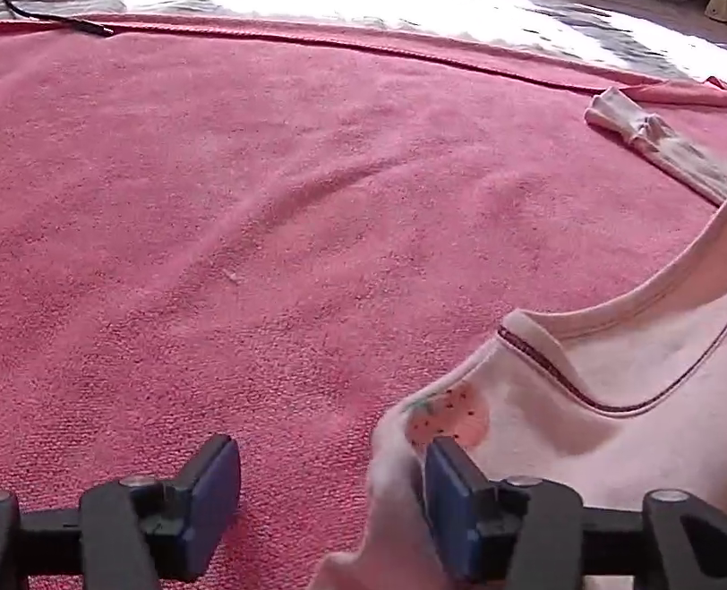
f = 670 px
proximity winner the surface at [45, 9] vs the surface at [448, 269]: The surface at [448, 269].
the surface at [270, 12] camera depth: 0.51 m.
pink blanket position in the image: [173, 249]
